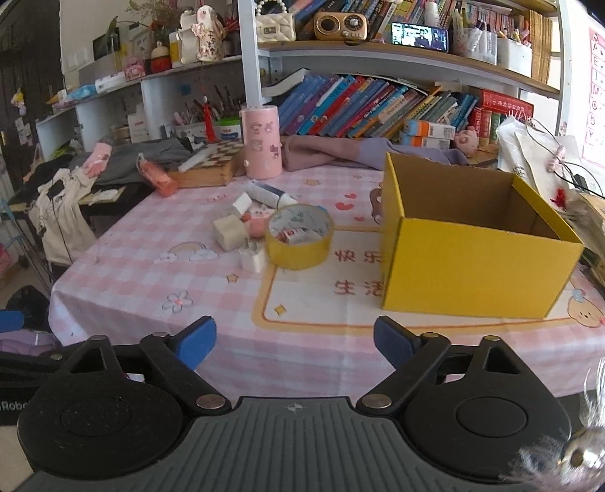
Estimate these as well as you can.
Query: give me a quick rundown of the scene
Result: Two black robot arms with blue tips face a table covered in a checkered cloth. An open box sits on the right of the table, with a roll of tape and some small items near the middle. Behind it are shelves packed with books and assorted knick-knacks.
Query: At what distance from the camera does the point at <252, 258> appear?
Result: 0.355 metres
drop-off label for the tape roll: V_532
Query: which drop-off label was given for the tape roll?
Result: V_532
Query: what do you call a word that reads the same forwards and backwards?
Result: a palindrome
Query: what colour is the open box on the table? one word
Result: yellow
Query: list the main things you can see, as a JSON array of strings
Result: ["open box", "roll of tape", "small white blocks", "cylinder with printed pattern", "checkered tablecloth", "chessboard", "books", "shelf", "radio", "screen", "robot gripper arms"]
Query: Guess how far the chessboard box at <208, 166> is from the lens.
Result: 0.602 metres
